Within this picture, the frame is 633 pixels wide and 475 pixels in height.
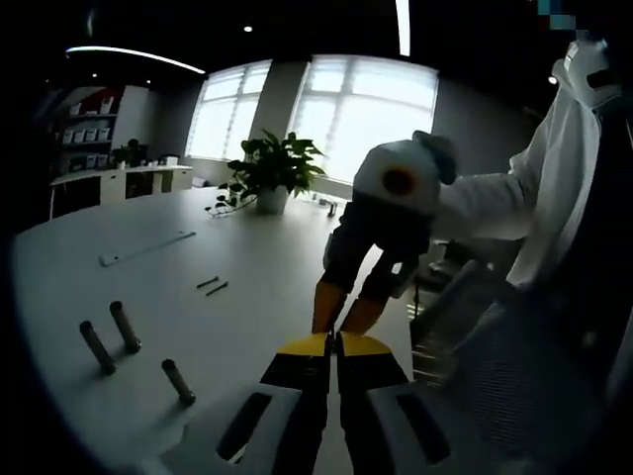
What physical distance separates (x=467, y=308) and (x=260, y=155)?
2.832 ft

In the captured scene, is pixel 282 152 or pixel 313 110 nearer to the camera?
pixel 282 152

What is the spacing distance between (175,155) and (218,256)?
386.4 centimetres

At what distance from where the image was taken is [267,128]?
8.192 ft

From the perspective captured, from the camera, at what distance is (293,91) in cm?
227.9

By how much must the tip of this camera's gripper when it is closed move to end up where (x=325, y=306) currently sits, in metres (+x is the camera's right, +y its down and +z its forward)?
(-0.006, -0.013, 0.030)

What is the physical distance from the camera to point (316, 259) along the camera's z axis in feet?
1.75

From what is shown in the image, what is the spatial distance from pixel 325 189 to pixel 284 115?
1196 mm

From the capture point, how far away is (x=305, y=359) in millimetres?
82

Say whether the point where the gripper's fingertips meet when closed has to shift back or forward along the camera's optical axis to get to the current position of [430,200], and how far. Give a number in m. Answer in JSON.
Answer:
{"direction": "forward", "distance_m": 0.033}

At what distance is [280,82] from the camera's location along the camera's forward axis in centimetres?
228.7

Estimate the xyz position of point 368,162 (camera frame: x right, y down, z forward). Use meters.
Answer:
(0.031, -0.063, 0.158)

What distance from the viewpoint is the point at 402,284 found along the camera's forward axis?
0.15 metres

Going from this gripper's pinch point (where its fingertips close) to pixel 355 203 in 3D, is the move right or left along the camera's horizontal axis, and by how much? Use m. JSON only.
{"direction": "right", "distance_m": 0.021}

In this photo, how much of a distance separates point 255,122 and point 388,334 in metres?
3.11

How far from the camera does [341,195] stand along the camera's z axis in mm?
2477

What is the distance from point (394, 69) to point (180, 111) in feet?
13.84

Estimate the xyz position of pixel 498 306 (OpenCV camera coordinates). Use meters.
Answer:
(0.237, 0.090, 0.213)

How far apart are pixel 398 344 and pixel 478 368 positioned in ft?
0.45

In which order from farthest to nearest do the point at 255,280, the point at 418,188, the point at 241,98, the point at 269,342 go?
the point at 241,98 > the point at 255,280 > the point at 269,342 > the point at 418,188

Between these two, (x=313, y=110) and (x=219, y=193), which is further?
(x=313, y=110)

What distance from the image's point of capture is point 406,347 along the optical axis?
28.5 centimetres

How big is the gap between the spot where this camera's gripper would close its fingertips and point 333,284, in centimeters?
4.7

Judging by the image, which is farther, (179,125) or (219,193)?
(179,125)

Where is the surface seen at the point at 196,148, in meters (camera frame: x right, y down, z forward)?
(-2.498, -1.744, 3.078)

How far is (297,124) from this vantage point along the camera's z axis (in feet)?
8.04

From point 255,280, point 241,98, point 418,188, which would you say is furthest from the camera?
point 241,98
